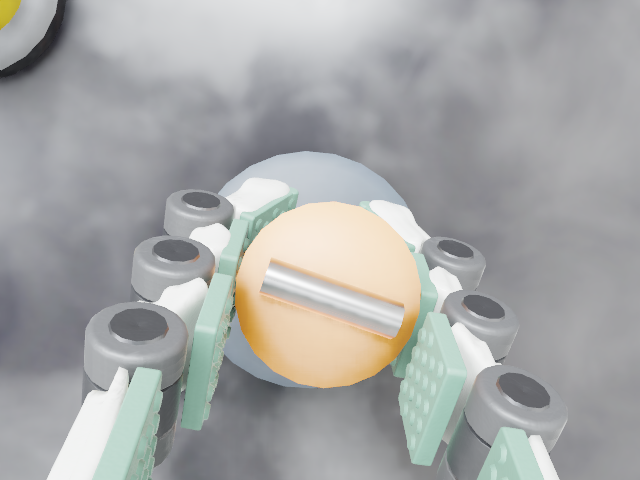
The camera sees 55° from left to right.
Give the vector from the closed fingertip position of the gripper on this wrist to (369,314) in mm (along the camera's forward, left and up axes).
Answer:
(-40, -9, -9)

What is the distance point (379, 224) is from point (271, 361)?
3.3cm

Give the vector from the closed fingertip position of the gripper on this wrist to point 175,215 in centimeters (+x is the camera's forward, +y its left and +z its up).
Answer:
(-2.0, 3.0, 0.9)

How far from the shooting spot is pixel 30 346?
177 millimetres

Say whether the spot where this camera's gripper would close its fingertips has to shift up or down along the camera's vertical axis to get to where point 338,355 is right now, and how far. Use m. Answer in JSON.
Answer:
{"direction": "down", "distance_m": 0.018}

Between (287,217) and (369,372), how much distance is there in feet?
0.110

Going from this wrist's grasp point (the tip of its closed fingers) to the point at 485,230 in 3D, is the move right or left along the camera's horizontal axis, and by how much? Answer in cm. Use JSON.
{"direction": "right", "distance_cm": 5.1}

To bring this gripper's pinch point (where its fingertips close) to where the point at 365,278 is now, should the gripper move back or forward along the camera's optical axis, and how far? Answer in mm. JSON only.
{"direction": "back", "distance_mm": 36}

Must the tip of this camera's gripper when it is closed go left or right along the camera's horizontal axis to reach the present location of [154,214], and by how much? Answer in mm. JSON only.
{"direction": "left", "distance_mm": 48}

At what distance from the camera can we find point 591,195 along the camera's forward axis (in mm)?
190

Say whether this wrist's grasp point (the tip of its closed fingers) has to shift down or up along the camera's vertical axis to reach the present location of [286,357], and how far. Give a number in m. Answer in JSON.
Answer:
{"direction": "down", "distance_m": 0.018}

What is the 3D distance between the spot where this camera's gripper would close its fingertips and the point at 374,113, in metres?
0.056

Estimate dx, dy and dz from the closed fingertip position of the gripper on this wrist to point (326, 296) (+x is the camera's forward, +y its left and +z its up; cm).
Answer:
(-4.0, -0.1, -0.6)

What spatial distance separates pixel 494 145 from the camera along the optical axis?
7.35 inches

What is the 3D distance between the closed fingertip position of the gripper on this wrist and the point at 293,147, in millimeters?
45

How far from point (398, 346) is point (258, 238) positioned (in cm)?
3.4

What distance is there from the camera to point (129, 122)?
177mm

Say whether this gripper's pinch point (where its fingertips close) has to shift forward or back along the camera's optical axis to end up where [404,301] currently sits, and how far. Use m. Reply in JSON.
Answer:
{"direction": "back", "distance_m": 0.034}

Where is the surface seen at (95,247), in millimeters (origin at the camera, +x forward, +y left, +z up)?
(178, 65, -2)

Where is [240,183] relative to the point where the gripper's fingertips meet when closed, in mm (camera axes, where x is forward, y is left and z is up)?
(21, 22, 20)
